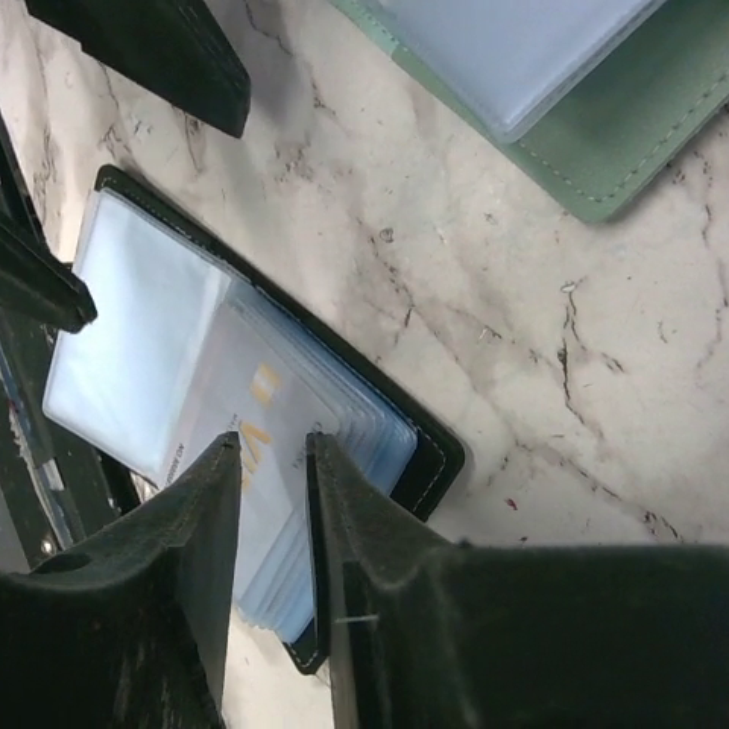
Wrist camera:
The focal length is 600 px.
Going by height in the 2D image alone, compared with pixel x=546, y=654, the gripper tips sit higher.
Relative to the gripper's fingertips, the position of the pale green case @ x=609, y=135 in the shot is higher.
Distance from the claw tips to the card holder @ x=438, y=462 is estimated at 0.040 meters.
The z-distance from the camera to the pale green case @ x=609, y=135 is 0.106 meters.
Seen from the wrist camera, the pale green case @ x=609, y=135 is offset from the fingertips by 0.062 meters to the right.
